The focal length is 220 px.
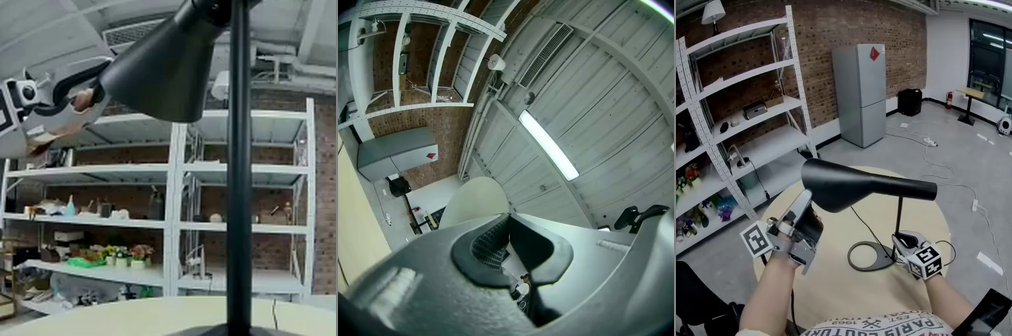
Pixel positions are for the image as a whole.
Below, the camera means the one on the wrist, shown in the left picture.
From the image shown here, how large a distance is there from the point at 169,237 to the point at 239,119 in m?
1.494

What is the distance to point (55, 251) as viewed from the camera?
6.836 feet

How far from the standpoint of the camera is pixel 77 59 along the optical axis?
2.783m

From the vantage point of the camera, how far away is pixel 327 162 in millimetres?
1818

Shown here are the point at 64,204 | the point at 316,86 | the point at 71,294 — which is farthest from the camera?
the point at 64,204

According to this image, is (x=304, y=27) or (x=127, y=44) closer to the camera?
(x=304, y=27)

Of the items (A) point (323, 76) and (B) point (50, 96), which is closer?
(B) point (50, 96)

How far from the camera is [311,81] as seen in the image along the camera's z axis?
1828mm

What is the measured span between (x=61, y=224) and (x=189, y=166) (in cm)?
186.2

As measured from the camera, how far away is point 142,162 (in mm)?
2434

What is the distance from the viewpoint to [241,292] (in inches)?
3.49

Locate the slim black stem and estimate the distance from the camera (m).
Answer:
(237,142), 0.106 m

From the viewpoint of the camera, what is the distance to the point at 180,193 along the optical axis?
1.589 m

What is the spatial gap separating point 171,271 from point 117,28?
2.086m

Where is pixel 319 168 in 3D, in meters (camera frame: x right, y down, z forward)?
(1.432, -0.052, 1.838)

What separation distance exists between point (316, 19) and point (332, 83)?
66.0 centimetres

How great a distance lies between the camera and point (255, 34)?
1.990 metres

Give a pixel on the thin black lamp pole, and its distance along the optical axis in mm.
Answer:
(237, 173), 102 mm

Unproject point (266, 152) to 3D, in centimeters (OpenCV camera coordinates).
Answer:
(93.7, -18.1, 205.7)
